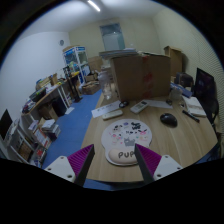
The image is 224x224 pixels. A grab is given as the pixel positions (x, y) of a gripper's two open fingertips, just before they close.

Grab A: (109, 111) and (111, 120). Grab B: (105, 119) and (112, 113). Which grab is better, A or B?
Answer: A

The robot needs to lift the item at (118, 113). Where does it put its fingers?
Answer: [[112, 111], [115, 119]]

